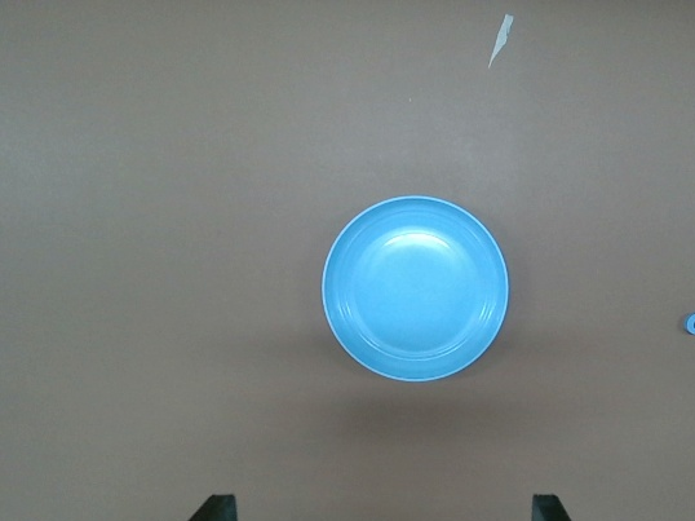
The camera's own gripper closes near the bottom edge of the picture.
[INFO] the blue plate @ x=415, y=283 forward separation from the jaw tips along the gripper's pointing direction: 15 inches
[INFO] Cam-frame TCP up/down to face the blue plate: up
